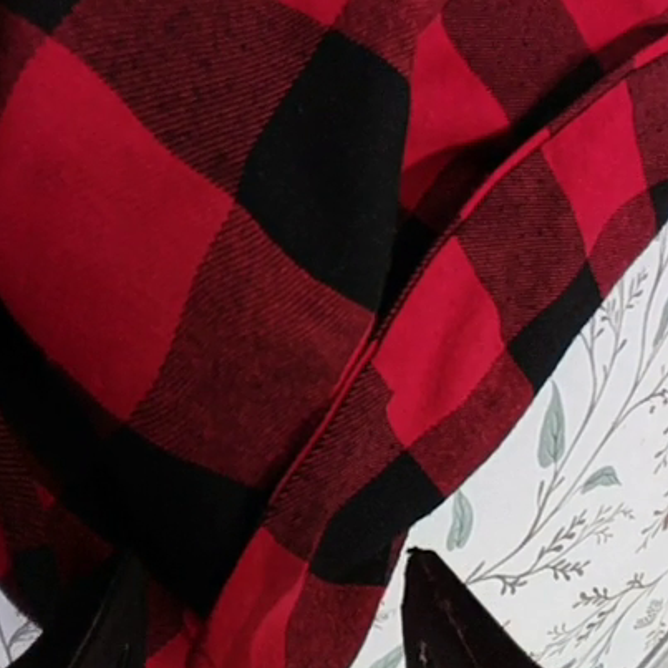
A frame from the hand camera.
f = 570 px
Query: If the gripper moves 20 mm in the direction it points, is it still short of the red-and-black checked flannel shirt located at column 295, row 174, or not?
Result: yep
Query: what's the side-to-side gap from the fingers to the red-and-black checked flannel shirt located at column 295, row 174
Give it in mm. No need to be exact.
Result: From here, 3 mm right.
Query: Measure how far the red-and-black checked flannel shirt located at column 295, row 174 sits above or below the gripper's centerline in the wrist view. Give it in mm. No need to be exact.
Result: The red-and-black checked flannel shirt located at column 295, row 174 is 64 mm up.
